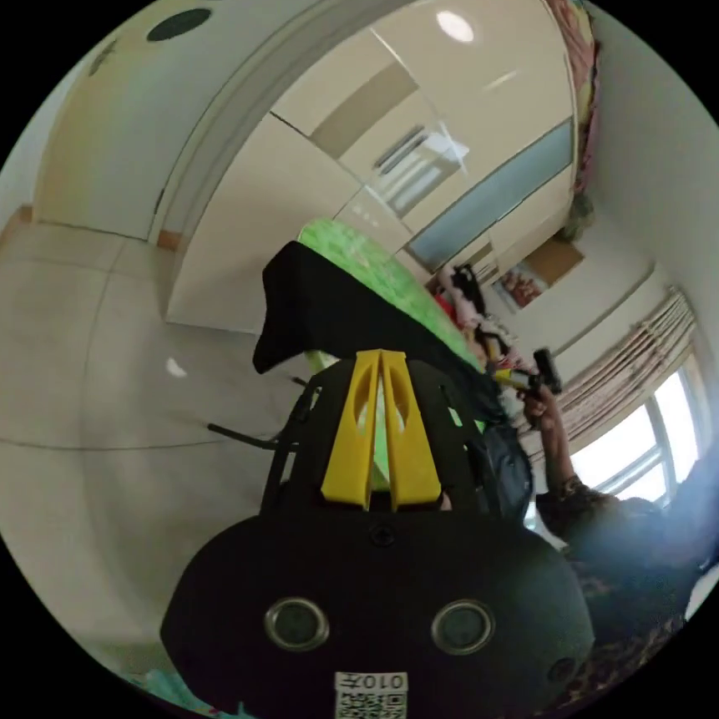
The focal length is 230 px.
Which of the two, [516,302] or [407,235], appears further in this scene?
[516,302]

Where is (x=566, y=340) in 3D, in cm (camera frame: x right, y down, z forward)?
(243.5, -22.0, 209.5)

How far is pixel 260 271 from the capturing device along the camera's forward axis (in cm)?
111.3

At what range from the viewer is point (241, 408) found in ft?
3.885

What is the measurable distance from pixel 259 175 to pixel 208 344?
0.938 meters

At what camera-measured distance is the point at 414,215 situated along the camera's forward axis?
1.187m

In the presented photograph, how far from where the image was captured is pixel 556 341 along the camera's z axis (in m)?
2.177

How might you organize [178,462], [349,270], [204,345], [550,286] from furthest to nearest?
[550,286], [204,345], [178,462], [349,270]

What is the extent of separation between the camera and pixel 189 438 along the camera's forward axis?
0.894m

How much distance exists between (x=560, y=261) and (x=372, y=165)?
9.145 feet

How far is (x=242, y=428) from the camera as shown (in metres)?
1.129

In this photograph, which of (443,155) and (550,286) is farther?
(550,286)

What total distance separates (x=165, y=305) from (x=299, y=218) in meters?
0.925

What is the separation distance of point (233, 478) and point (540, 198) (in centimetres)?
292.7

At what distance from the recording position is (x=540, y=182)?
1.167m

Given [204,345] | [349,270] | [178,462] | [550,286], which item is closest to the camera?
[349,270]

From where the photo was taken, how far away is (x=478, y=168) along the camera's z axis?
0.977 metres

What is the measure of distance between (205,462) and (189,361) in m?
0.532

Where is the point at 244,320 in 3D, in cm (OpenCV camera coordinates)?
(-72.7, -24.3, 136.9)

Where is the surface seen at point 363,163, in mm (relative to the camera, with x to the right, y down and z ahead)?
(7, -850, 806)

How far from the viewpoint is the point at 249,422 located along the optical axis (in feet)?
3.864

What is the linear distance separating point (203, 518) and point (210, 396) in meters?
0.603
